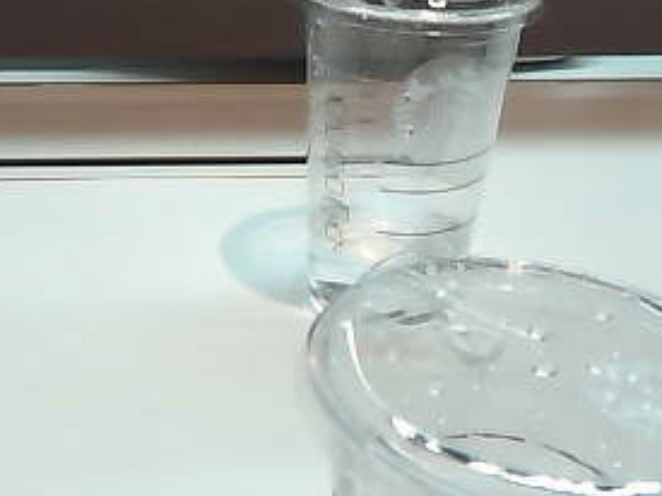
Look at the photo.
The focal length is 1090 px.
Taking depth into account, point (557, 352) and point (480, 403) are 0.023m apart.
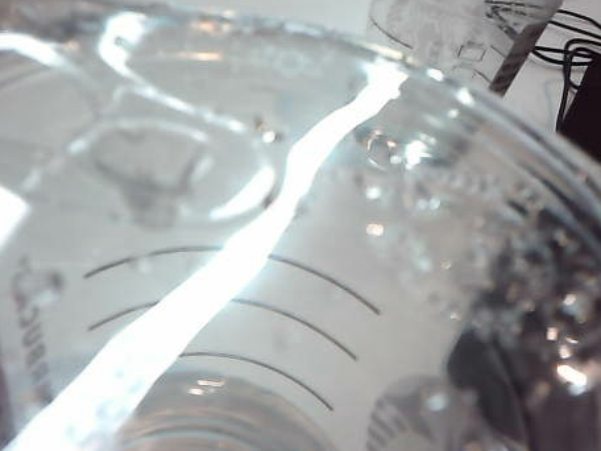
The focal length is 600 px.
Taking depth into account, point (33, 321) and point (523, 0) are 0.221m apart.
